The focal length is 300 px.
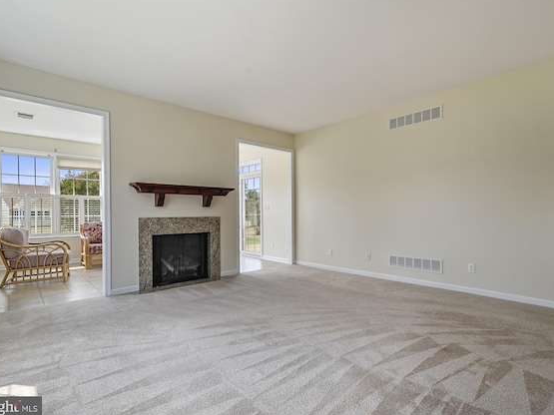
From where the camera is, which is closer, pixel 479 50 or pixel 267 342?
pixel 267 342

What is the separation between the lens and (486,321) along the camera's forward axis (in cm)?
300

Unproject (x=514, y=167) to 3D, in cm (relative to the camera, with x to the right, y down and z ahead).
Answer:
(297, -50, 365)

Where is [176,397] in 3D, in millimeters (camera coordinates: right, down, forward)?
(-614, 1164, 1901)

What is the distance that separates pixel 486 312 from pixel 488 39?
2886 millimetres

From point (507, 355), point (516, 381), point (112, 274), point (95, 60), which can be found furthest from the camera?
point (112, 274)

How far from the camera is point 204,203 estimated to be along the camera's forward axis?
519 cm

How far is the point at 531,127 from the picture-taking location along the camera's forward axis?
3.52 metres

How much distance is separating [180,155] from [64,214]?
4.02 metres

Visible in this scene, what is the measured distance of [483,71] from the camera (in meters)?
3.66

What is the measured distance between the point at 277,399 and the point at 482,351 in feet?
5.66

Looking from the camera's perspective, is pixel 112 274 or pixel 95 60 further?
pixel 112 274

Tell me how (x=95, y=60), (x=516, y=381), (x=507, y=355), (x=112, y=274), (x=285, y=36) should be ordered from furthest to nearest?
(x=112, y=274) > (x=95, y=60) > (x=285, y=36) > (x=507, y=355) > (x=516, y=381)

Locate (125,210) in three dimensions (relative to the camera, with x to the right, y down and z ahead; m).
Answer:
(-2.15, 0.05, 4.46)

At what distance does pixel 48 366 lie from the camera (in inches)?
92.2

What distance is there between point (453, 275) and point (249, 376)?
3433 mm

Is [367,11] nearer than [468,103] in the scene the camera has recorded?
Yes

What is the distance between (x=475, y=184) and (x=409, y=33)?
2.26m

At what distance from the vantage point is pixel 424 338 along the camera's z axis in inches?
103

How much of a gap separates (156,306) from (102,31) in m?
2.99

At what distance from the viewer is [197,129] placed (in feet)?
17.0

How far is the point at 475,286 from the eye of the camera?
3997 millimetres

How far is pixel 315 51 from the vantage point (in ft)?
10.7
